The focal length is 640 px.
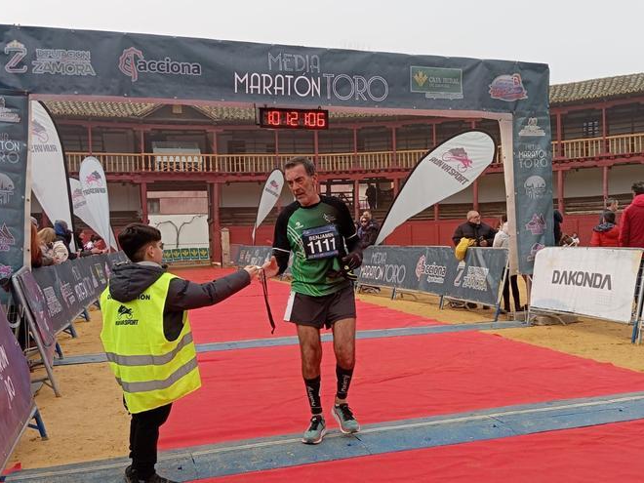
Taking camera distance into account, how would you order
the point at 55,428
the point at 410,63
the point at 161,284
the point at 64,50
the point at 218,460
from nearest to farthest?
1. the point at 161,284
2. the point at 218,460
3. the point at 55,428
4. the point at 64,50
5. the point at 410,63

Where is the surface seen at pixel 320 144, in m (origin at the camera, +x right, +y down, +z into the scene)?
(-0.07, -5.48, 36.09)

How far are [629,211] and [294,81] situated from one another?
15.8 feet

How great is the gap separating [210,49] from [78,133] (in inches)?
1130

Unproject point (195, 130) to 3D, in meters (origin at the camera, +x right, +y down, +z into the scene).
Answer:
(-6.84, -6.04, 34.96)

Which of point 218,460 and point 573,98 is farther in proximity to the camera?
point 573,98

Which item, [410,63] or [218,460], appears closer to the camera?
[218,460]

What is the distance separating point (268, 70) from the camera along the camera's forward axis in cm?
827

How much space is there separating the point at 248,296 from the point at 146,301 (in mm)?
11851

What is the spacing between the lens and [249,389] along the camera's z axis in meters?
5.69

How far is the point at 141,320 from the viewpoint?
10.6 ft

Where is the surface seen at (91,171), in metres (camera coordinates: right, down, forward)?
(-5.19, -1.58, 14.64)

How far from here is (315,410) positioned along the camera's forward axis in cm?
416

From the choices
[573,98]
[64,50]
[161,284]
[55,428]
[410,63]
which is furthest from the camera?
[573,98]

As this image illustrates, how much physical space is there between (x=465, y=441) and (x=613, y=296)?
4.61m

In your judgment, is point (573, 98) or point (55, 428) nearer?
point (55, 428)

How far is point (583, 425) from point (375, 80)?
5796 mm

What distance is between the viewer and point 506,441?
12.8 feet

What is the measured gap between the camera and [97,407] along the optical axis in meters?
5.43

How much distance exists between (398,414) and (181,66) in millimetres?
5282

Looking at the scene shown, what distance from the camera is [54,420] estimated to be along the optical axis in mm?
5077

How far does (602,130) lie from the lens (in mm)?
31173

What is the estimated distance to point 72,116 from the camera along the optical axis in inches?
1283
